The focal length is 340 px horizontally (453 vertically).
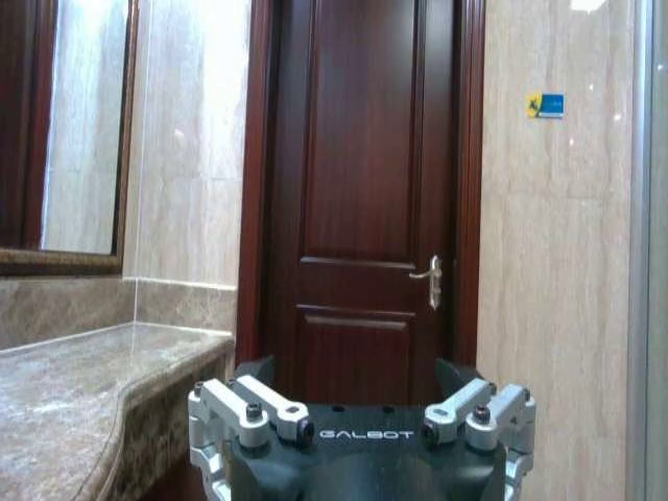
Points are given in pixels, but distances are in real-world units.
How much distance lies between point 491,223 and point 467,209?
0.311 ft

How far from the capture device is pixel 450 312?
1212mm

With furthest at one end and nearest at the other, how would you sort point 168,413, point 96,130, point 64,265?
point 96,130 → point 64,265 → point 168,413

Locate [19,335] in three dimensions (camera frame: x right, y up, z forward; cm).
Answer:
(-74.1, -13.8, 78.0)

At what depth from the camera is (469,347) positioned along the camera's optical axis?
1111 mm

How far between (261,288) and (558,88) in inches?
45.73

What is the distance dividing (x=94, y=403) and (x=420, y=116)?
1171 mm

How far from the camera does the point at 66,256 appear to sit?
0.898 m

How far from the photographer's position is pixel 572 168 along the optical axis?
1151mm

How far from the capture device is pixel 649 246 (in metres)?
1.084

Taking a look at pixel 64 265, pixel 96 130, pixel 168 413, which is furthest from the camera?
pixel 96 130

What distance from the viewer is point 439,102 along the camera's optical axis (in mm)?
1280

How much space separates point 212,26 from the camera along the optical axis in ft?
4.045

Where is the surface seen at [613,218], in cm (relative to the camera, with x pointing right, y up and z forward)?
(92.1, 9.5, 113.7)

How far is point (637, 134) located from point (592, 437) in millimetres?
773

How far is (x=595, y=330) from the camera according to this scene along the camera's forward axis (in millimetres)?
1119

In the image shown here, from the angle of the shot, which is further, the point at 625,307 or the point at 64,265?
the point at 625,307

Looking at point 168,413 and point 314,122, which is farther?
point 314,122

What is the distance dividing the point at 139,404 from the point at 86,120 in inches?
39.42

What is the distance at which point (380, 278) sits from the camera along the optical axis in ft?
4.122

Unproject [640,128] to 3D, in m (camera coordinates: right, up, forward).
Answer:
(1.004, 0.319, 1.129)

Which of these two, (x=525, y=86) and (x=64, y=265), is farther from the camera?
(x=525, y=86)

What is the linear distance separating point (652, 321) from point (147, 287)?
1659mm
